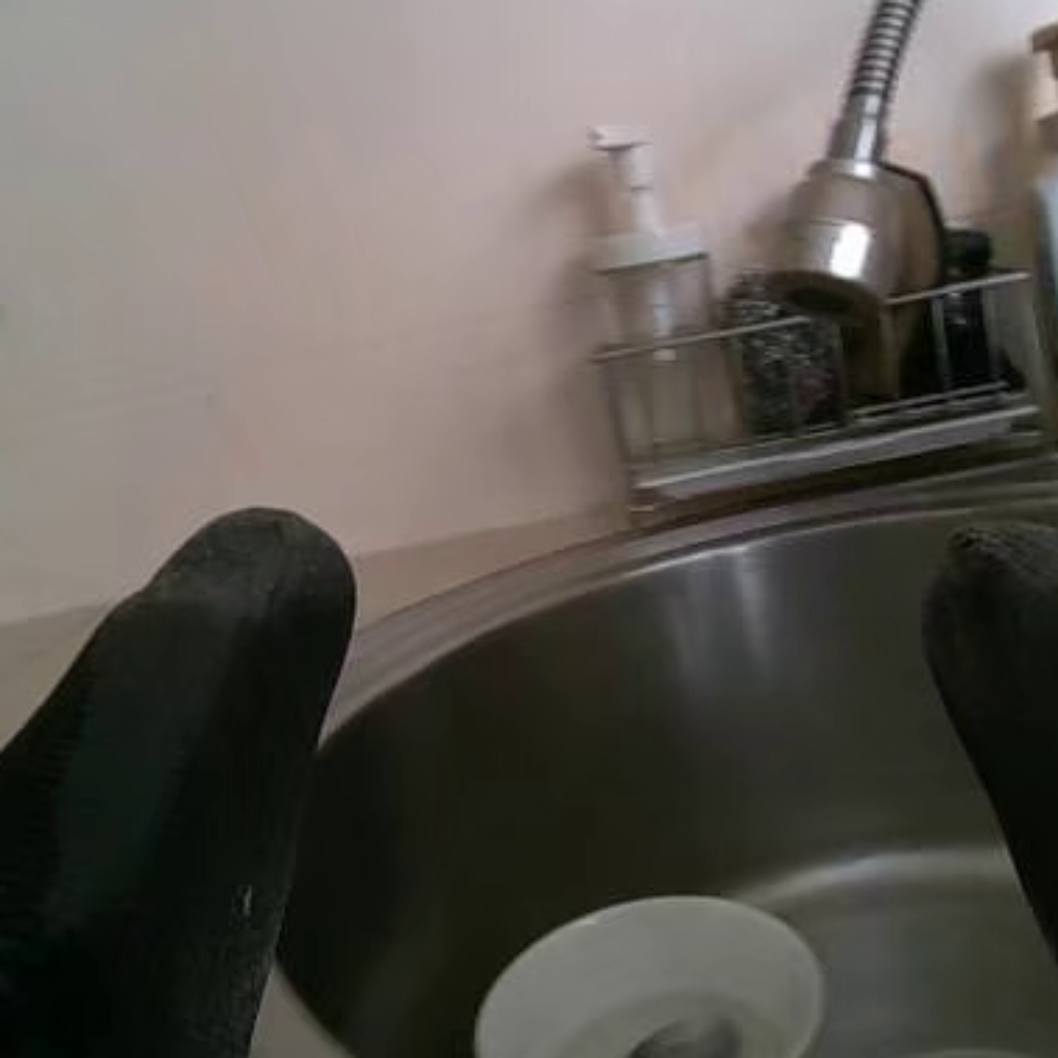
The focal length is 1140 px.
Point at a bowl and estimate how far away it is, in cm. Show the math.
Pixel: (635, 967)
Endpoints: (484, 1002), (822, 1002)
Size in pixels = 822 - 484 = 338 px
Actual size ≈ 11.6 cm
Depth = focal length × actual size / size in pixels = 1140 × 11.6 / 338 = 39.1 cm
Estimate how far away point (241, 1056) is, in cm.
7.8
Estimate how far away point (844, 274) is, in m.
0.336
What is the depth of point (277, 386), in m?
0.597
